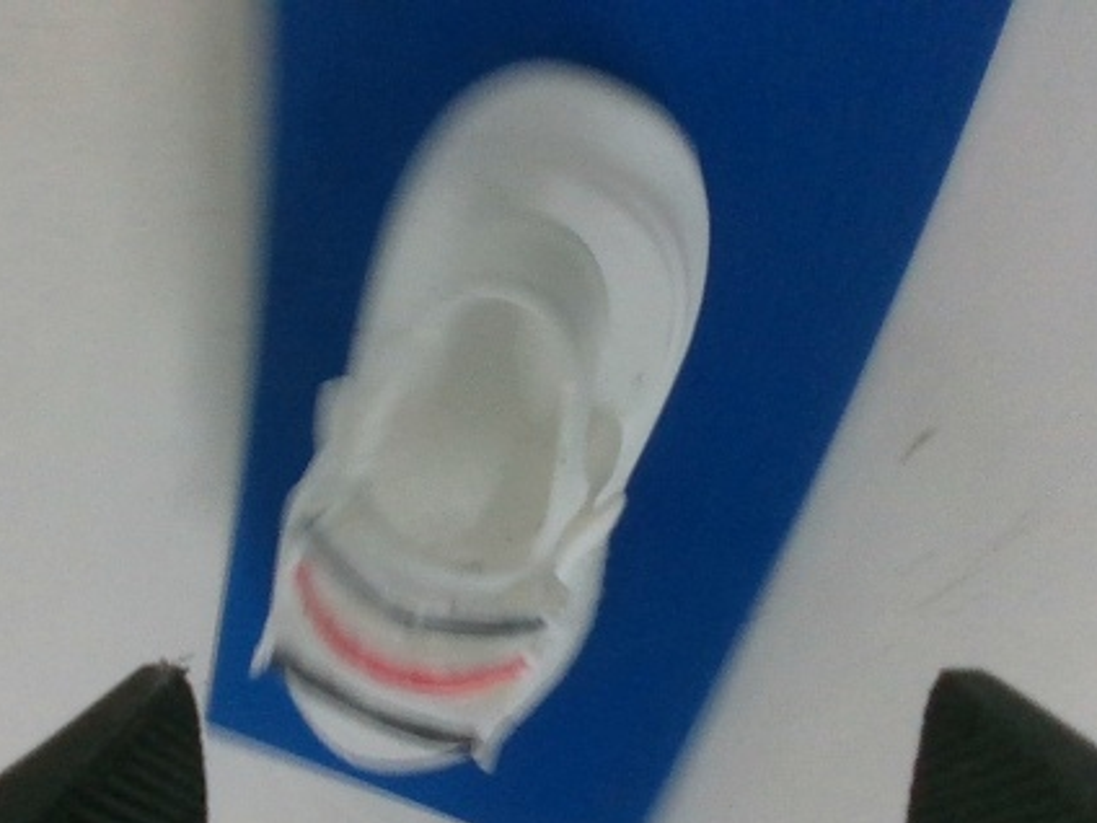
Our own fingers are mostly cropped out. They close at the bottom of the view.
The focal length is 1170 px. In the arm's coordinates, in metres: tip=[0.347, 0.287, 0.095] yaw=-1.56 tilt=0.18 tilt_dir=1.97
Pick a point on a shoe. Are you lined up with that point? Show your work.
Shoe: pixel (498, 443)
Where the gripper would land: (597, 485)
Error right in the image ≈ -0.016 m
Error up in the image ≈ 0.006 m
Image right, in the arm's axes = (cos(yaw), sin(yaw)) = (cos(-1.56), sin(-1.56)) = (0.011, -1.000)
Image up, in the arm's axes = (-sin(yaw), cos(yaw)) = (1.000, 0.011)
Move = error right · image right + error up · image up = -0.016 · (0.011, -1.000) + 0.006 · (1.000, 0.011) = (0.006, 0.016) m
Goal = tip + move = (0.347, 0.287) + (0.006, 0.016) = (0.353, 0.303) m
Length of the move = √(0.006² + 0.016²) = 0.017 m
Lined up (within 0.02 m)? 0.017 < 0.02, so yes
